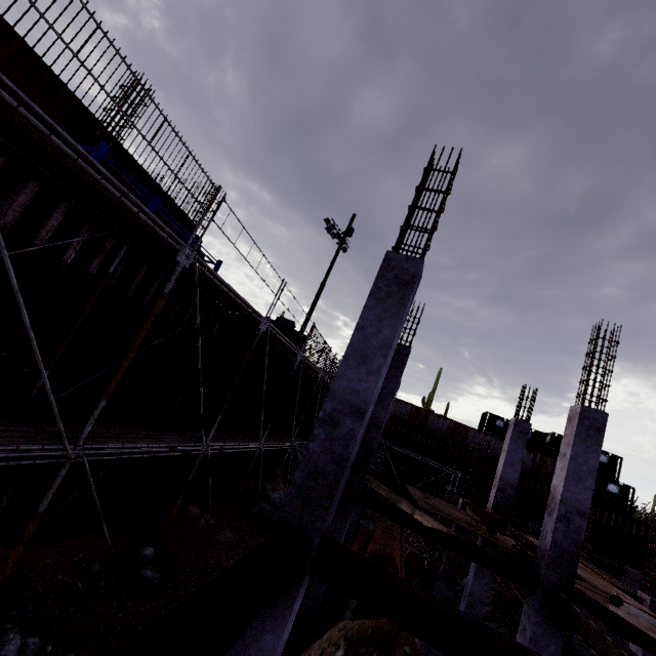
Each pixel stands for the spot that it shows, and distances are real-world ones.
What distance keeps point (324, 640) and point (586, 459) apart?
7148mm

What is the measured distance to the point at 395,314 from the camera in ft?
15.8

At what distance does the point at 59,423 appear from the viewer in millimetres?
4996

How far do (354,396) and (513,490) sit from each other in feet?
37.0

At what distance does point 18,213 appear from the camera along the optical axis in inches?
201

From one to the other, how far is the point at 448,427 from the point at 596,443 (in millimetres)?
27144

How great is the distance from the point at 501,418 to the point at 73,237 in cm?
4143

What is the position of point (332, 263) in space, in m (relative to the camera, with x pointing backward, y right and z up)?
(-22.30, 0.31, 4.35)

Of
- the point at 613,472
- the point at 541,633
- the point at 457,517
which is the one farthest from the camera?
the point at 613,472

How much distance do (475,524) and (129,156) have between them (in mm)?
16695

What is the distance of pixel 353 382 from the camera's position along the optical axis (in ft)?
15.1

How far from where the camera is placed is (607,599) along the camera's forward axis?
8109mm

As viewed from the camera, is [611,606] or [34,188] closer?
[34,188]

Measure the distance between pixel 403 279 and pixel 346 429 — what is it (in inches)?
92.6

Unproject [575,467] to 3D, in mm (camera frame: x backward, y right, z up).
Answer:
(-7914, 5973, -3376)

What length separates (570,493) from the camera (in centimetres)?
777

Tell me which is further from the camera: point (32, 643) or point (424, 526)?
point (424, 526)

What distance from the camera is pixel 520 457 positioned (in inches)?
492

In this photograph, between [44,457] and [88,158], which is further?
[44,457]

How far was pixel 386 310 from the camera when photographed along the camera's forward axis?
486cm

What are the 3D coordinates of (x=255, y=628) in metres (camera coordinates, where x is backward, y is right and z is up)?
(-3.90, -0.86, -3.58)

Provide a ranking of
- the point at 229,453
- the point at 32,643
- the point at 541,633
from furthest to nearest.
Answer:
the point at 229,453
the point at 541,633
the point at 32,643

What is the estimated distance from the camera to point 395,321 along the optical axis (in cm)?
477
